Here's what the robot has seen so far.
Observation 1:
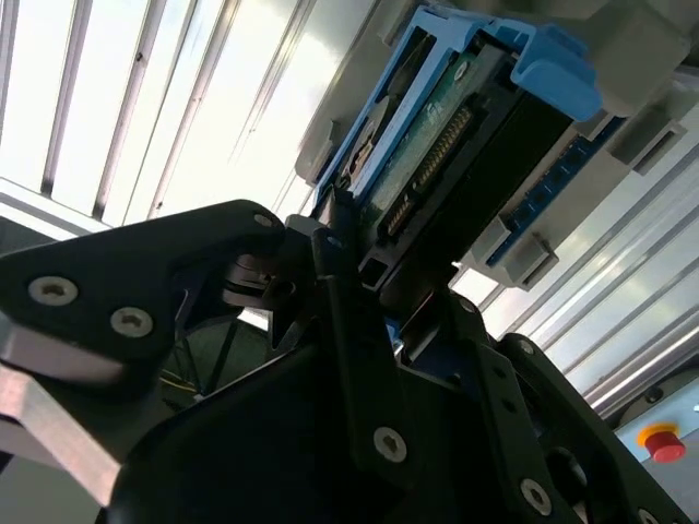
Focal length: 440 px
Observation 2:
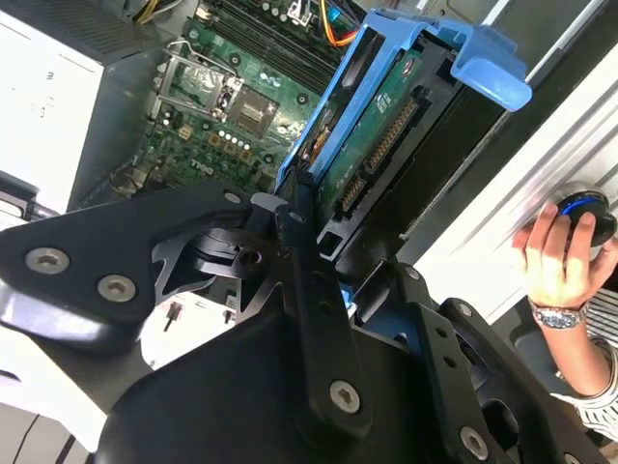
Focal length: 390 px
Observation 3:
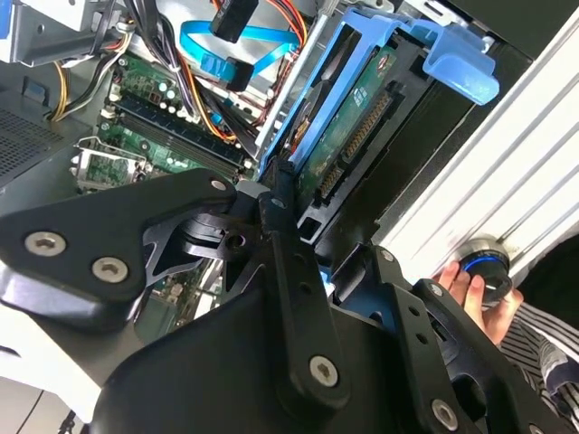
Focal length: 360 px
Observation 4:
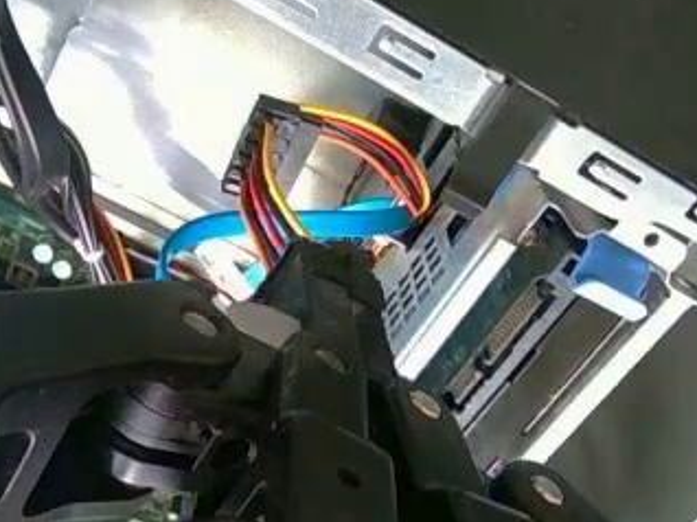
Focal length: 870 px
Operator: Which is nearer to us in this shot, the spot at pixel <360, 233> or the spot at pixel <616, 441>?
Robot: Comparing the spot at pixel <360, 233> with the spot at pixel <616, 441>, the nearer to the camera is the spot at pixel <360, 233>.
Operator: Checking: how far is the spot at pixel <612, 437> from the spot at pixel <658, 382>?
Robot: As the crow flies, the spot at pixel <612, 437> to the spot at pixel <658, 382> is 2.5 cm.
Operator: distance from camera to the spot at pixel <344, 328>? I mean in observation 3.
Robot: The spot at pixel <344, 328> sits 8.4 cm from the camera.
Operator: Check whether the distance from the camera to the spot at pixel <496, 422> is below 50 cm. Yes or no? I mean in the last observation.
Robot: yes
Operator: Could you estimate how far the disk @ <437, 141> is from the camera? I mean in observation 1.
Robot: The disk @ <437, 141> has a depth from the camera of 11.1 cm.
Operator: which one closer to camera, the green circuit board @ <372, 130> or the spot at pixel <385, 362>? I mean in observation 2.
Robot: Depth-wise, of the green circuit board @ <372, 130> and the spot at pixel <385, 362>, the nearer is the spot at pixel <385, 362>.
